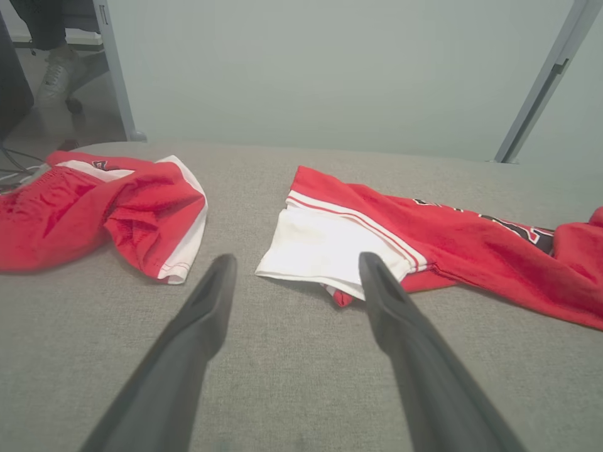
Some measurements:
- is the surface at (x=294, y=142) closer than 100 centimetres to the camera
= Yes
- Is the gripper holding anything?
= No, its two fingers are open with nothing held between them.
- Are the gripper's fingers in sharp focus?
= No, the dark fingers in the foreground look blurry.
- What's the range from the camera to the garment @ (x=467, y=251), in centimeters? Digits only.
= 29.1
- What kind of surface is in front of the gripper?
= It is a flat grey surface with a fine, fabric-like texture.
